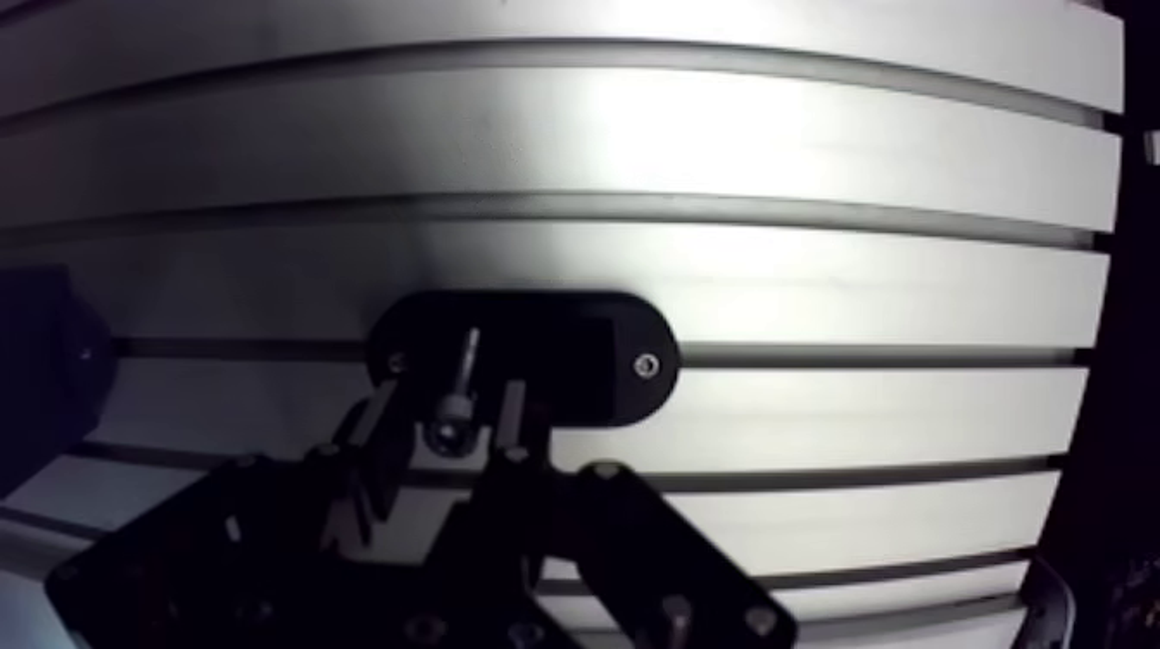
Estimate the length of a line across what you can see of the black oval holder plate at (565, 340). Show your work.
Actual size ≈ 10.3 cm
Edges: (366, 359), (679, 359)
Apparent size = 679 - 366 = 313 px
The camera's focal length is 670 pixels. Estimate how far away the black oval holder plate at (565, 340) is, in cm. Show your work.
Distance = focal length * actual size / apparent size = 670 * 10.3 / 313 = 22.0 cm
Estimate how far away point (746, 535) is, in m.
0.246
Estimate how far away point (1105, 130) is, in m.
0.198
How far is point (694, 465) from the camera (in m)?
0.236
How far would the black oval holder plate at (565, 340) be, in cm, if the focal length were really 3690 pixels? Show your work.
Distance = focal length * actual size / apparent size = 3690 * 10.3 / 313 = 121.4 cm
